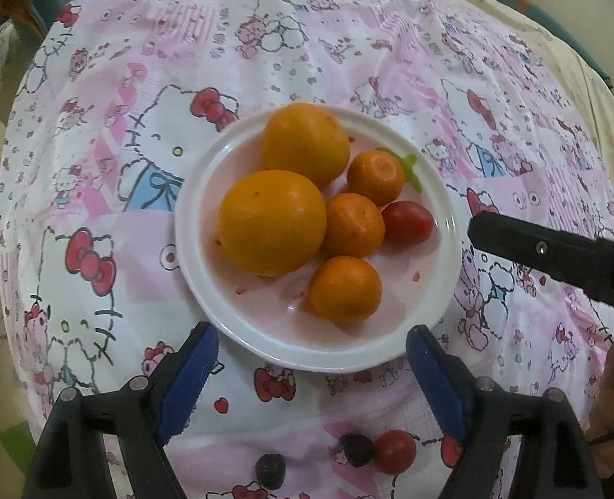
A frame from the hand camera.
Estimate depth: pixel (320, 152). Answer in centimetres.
~16.5cm.
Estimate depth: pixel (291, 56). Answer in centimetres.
~22.6cm.
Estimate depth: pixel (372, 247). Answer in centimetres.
~17.2cm.
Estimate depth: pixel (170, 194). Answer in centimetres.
~17.2cm.
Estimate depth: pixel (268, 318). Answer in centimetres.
~16.1cm.
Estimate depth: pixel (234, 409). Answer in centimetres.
~14.0cm.
